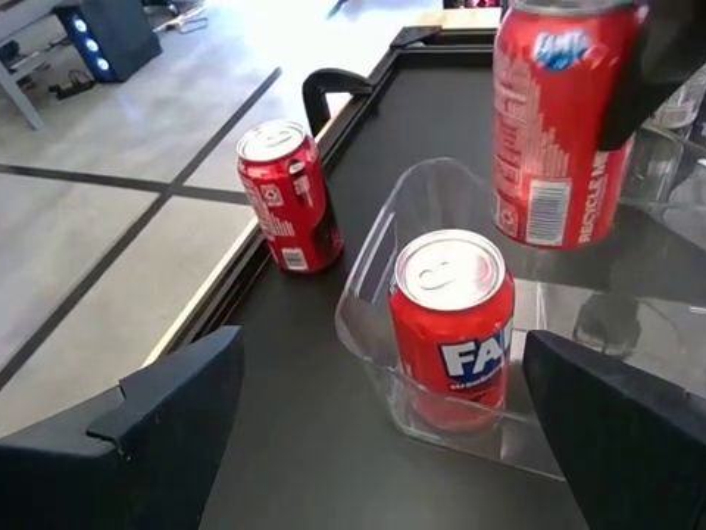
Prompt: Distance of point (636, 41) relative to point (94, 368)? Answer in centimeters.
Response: 160

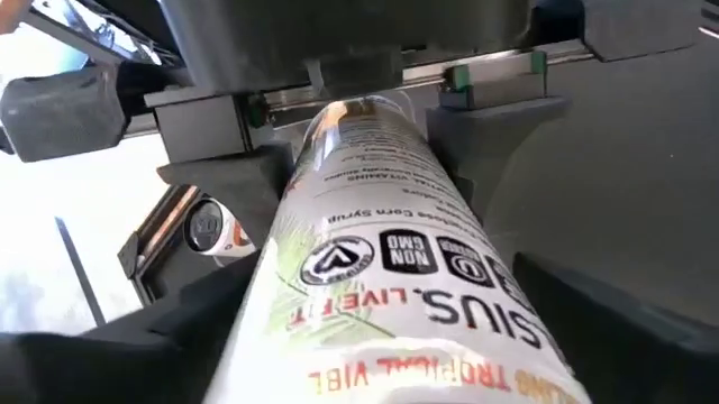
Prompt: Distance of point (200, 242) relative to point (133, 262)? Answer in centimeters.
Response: 35

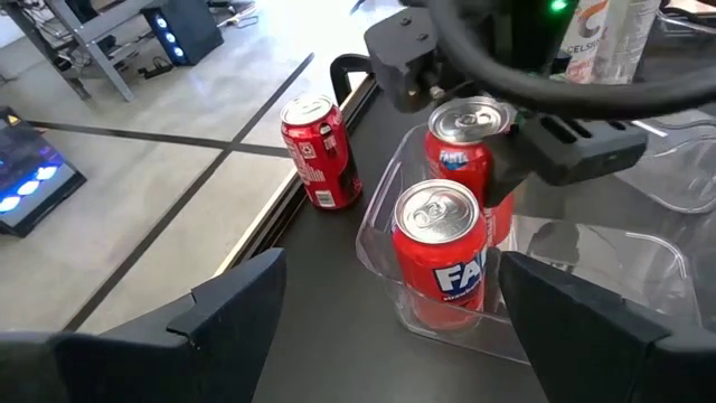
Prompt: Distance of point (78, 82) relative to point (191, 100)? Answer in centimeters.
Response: 114

